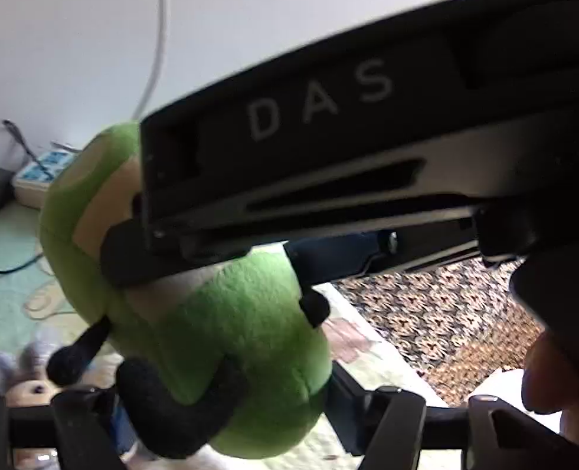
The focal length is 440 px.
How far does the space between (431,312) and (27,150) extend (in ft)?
1.92

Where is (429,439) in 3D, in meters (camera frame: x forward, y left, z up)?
(0.091, -0.034, -0.047)

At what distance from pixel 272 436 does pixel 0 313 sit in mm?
323

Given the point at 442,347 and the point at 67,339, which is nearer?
the point at 67,339

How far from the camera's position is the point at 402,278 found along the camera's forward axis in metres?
0.61

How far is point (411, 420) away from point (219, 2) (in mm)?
627

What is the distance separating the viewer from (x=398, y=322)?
21.24 inches

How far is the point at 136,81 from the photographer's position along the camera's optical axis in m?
0.56

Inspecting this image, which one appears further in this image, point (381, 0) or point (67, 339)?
point (381, 0)

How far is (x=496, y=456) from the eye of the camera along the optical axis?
67 millimetres

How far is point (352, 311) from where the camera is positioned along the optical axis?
38.3 cm

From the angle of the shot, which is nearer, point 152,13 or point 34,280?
point 34,280

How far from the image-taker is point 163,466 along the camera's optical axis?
0.21 meters

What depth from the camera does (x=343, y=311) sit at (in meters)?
0.38

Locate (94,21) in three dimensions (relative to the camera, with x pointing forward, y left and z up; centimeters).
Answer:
(48.4, 24.7, 28.5)

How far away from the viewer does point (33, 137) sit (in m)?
0.51

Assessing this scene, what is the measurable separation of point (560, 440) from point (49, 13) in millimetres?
607

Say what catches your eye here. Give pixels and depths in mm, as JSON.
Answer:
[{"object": "tan mouse plush", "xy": [21, 388], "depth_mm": 187}]
